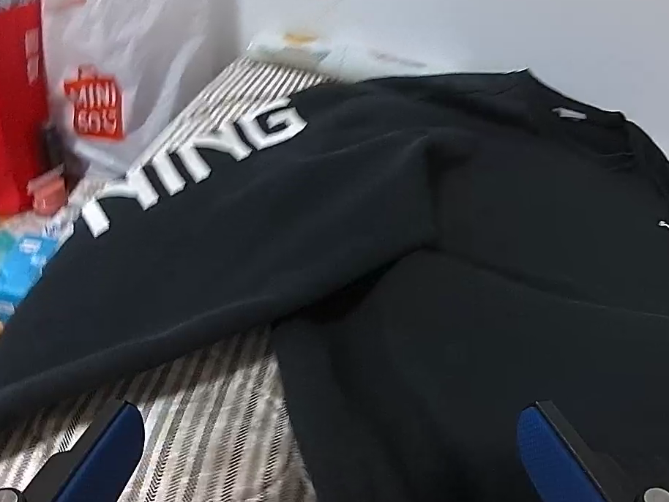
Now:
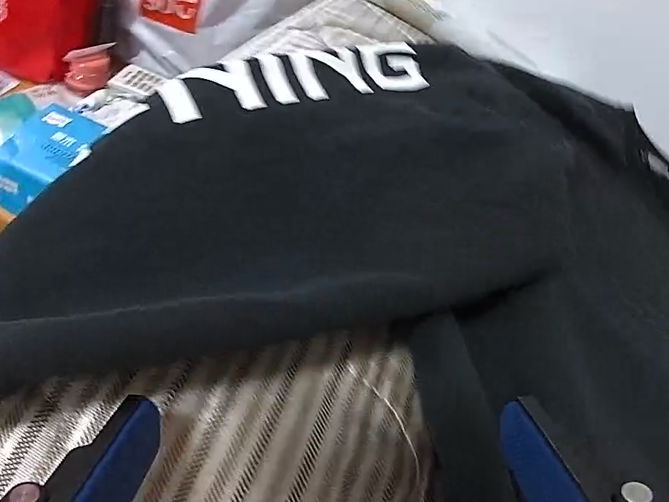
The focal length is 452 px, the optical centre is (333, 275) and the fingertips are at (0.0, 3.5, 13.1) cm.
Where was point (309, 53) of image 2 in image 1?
[197, 139]
